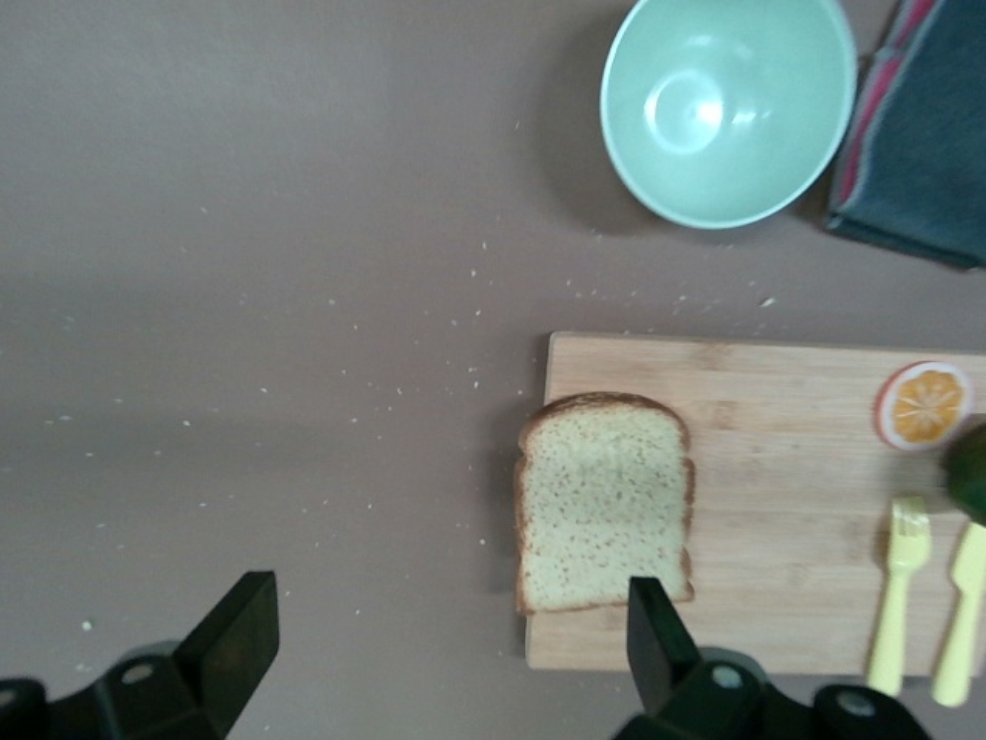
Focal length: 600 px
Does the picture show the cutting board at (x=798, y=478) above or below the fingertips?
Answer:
In the picture, the cutting board at (x=798, y=478) is above the fingertips.
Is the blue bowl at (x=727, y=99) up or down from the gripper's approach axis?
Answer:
For pointing at the blue bowl at (x=727, y=99), the required vertical shift in the gripper's own frame is up.
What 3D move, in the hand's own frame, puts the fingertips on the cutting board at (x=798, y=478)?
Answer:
It's 20.5 cm right, 3.3 cm down and 21.0 cm forward.
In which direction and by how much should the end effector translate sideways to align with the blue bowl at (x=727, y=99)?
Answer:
Around 13.5 cm right.
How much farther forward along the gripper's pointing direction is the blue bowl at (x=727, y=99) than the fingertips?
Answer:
17.1 cm from the fingertips.
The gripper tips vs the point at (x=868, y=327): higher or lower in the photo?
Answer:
In the photo, the gripper tips appear lower than the point at (x=868, y=327).
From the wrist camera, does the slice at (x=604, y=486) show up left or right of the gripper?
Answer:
Right for the slice at (x=604, y=486).
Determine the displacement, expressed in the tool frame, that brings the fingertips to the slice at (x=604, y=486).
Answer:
In the end effector's own frame, reaching the slice at (x=604, y=486) takes a move of 7.7 cm right, 3.1 cm down and 19.0 cm forward.
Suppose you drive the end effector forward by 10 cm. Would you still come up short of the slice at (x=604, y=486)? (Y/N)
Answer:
Y
